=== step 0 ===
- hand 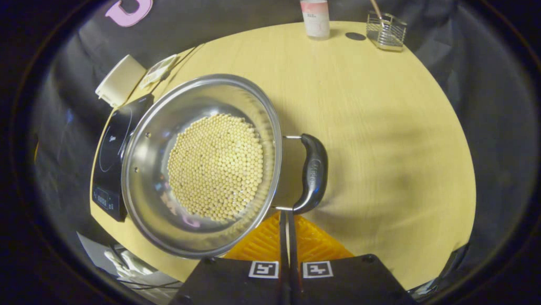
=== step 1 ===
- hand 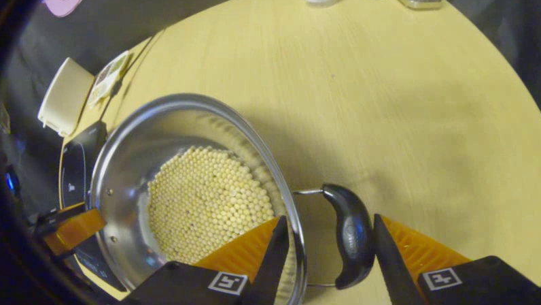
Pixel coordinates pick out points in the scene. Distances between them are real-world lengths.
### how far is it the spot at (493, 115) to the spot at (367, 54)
17.8 cm

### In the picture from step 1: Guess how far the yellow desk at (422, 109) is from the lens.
17.8 cm

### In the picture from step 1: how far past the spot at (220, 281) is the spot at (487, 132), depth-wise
6.5 cm

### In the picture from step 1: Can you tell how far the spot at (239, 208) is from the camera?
21.2 cm

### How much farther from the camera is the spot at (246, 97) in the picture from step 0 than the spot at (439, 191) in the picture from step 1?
6.0 cm

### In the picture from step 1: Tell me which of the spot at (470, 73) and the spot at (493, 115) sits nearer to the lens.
the spot at (493, 115)

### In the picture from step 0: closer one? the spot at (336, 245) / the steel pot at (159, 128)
the spot at (336, 245)

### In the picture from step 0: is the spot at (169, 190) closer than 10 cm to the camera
no

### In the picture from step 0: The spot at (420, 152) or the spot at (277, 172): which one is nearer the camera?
the spot at (277, 172)

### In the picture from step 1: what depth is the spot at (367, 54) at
22.2 cm

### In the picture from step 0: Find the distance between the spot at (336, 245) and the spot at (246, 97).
20.6 cm

